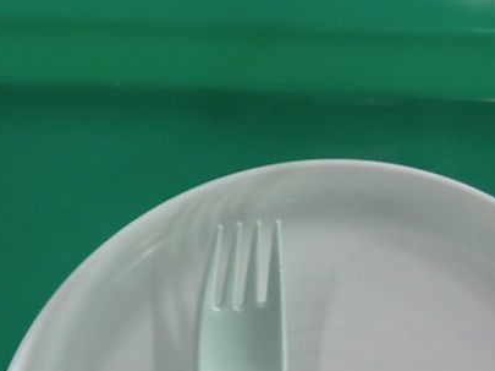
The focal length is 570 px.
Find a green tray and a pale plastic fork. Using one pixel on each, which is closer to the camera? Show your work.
Green tray: at (10, 108), depth ≈ 17.0 cm
Pale plastic fork: at (241, 331), depth ≈ 15.0 cm
Comparison: 15.0 < 17.0
Closer to the camera: pale plastic fork
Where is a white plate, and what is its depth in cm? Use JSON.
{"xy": [443, 316], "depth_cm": 16.7}
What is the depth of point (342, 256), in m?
0.166
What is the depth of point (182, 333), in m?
0.165
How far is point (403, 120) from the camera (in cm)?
17.1
